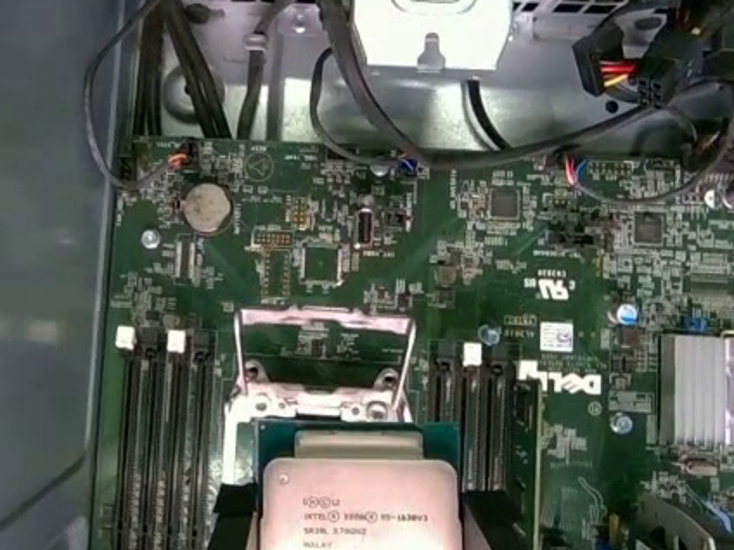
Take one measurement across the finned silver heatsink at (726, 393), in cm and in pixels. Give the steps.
Actual size ≈ 4.3 cm
Opposite edges: (725, 446), (728, 335)
Size in pixels = sqrt((728 - 725)^2 + (446 - 335)^2) = 111 px
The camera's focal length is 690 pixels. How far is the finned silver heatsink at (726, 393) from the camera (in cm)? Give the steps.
Distance = focal length * actual size / size in pixels = 690 * 4.3 / 111 = 26.7 cm
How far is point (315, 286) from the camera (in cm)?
28.3
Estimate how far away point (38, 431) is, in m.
0.23
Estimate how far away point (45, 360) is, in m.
0.23
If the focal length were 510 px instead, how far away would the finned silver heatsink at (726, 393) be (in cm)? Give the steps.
Distance = focal length * actual size / size in pixels = 510 * 4.3 / 111 = 19.8 cm
